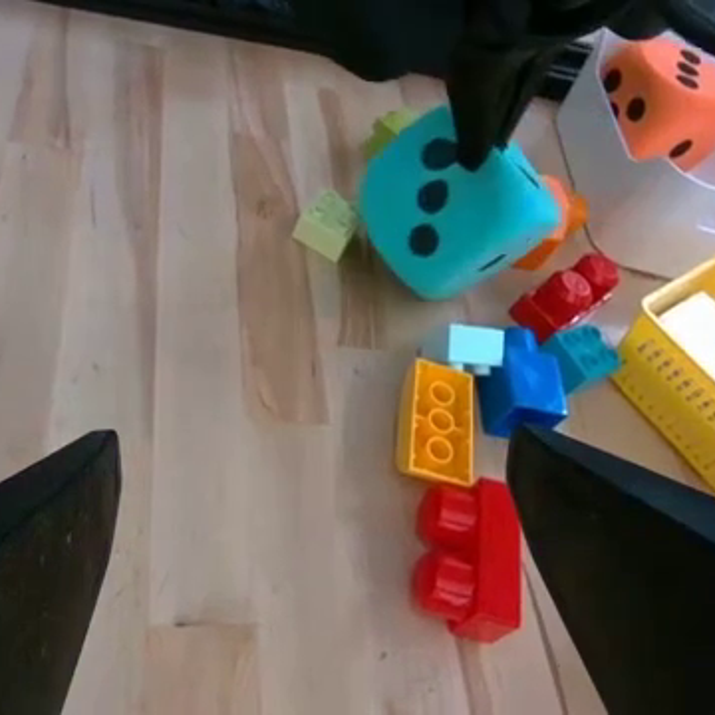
From the viewpoint of someone facing the lens, which side is the blue brick located at (521, 388) on when compared to the pale green brick located at (326, 225), right or left?
left
Rejecting the object shown lower in the frame, which of the blue brick located at (521, 388) or the pale green brick located at (326, 225) would be chosen?
the pale green brick
Does the blue brick located at (521, 388) sit sideways between the pale green brick located at (326, 225) and the image's right edge?
yes
